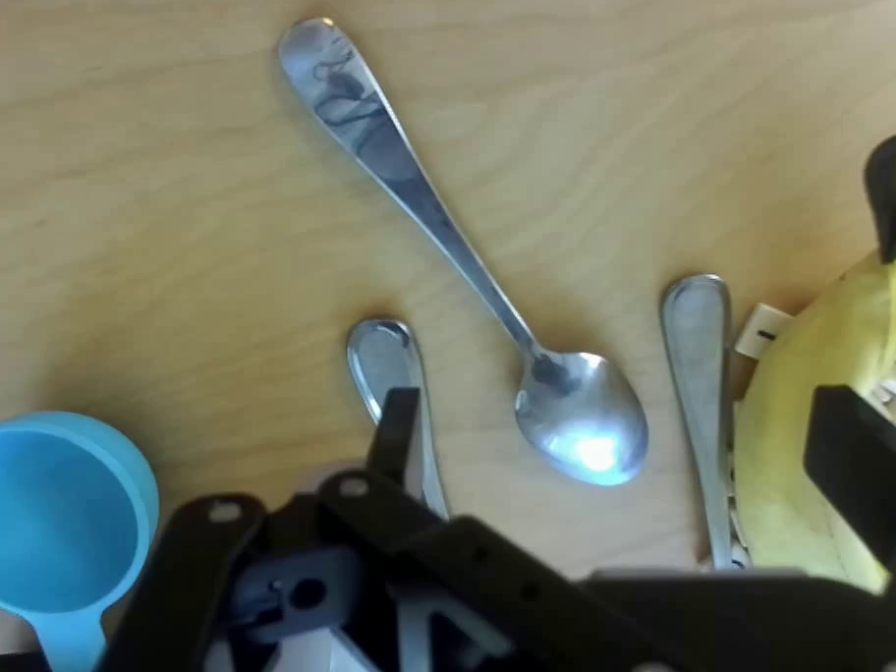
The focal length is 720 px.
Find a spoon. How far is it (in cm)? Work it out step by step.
Pixel: (578, 408)
Opposite edges: (280, 43), (631, 477)
Apparent span = √((631 − 280)² + (477 − 43)²) = 558 px
Real span ≈ 19.3 cm
Distance from the camera = focal length × real span / apparent span = 720 × 19.3 / 558 = 24.9 cm
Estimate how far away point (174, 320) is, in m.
0.256
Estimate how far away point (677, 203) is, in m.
0.246
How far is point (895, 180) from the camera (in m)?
0.197
